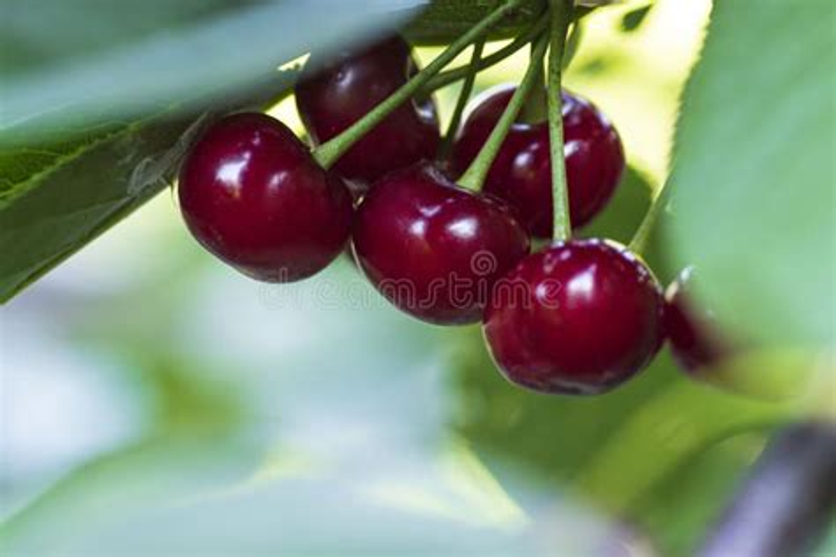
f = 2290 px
What's the overall length of the cluster of cherries? Tell me briefly. Answer: Probably 63 mm.
Give your best guess for how wide the dark red cherry at (575, 318) is. Tell me briefly. Answer: Approximately 20 mm.
Length of the straight line joining the cherry stem at (505, 122) and the dark red cherry at (575, 318)? Tell me briefly. Answer: Just about 26 mm.
